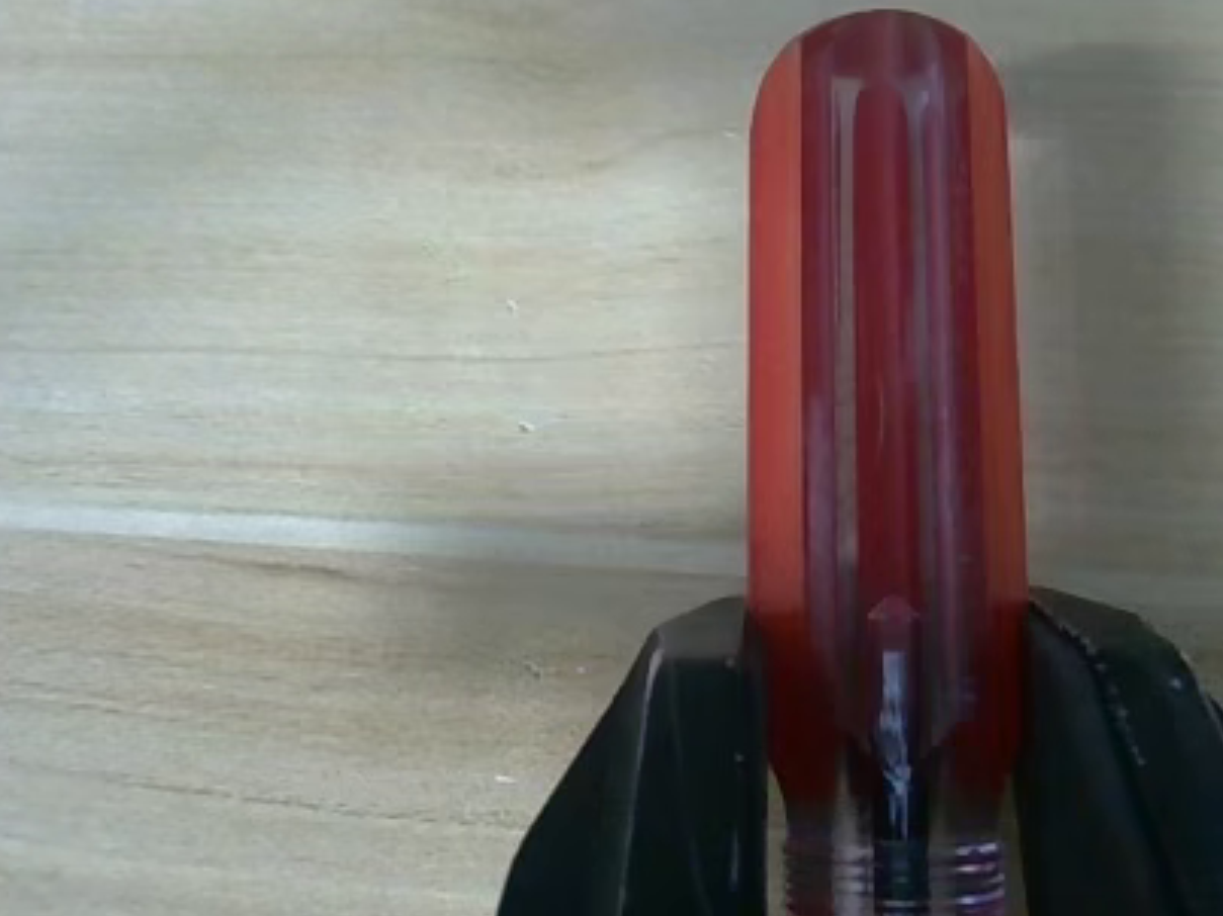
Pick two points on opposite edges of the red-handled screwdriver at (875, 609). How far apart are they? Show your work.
True size ≈ 2.1 cm
Edges: (751, 612), (1024, 606)
Size in the image = √((1024 - 751)² + (612 - 606)²) = 273 px
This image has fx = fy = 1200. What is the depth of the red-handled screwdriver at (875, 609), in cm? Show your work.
Depth = focal length · true size / size in the image = 1200 · 2.1 / 273 = 9.2 cm
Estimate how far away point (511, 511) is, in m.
0.12
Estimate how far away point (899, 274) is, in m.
0.10
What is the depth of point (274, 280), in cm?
12.6
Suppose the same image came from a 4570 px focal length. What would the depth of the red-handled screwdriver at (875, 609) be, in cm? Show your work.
Depth = focal length · true size / size in the image = 4570 · 2.1 / 273 = 35.2 cm
